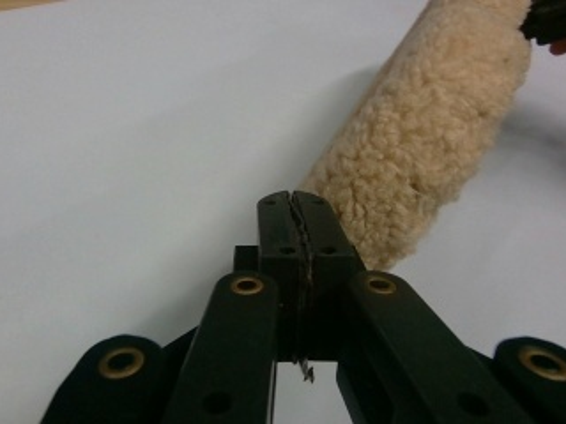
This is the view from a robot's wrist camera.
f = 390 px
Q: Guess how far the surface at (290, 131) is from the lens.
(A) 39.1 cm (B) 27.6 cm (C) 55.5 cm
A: B
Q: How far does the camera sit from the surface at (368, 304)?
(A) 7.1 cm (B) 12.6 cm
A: A
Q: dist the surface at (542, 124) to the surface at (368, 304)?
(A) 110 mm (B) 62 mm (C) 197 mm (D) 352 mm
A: D
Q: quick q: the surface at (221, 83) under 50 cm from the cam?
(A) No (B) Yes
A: B
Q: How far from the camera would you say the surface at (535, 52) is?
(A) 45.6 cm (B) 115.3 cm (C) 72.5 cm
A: A
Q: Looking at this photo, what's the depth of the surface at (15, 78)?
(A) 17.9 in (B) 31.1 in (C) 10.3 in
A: C
